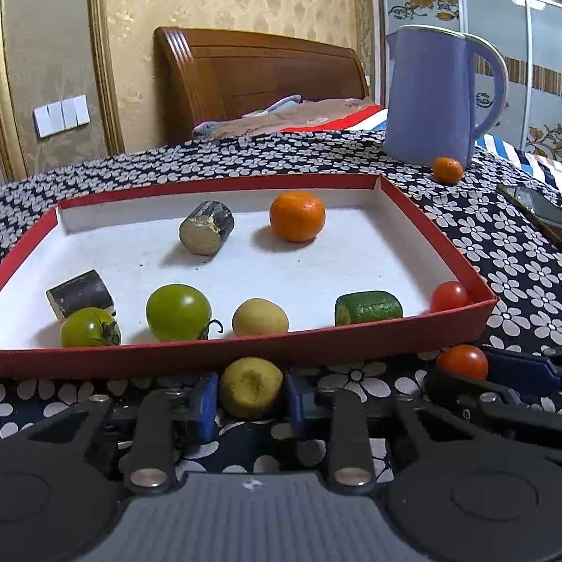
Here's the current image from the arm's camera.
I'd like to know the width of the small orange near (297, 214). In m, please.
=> 0.043
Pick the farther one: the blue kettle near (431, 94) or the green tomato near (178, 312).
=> blue kettle
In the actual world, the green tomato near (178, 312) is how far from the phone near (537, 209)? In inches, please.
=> 17.2
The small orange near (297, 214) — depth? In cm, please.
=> 25.6
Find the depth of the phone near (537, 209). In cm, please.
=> 31.8
